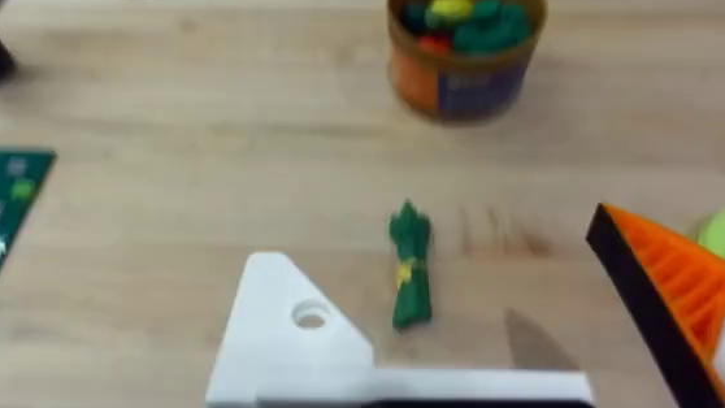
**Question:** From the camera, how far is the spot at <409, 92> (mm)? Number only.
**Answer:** 445

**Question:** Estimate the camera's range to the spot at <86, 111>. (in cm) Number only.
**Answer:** 49.5

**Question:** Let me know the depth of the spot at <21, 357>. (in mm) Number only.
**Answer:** 369

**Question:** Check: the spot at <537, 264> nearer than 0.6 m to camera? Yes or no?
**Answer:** Yes.

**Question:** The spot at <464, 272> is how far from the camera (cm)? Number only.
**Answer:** 38.6

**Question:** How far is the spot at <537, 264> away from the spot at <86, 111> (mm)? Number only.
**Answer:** 467

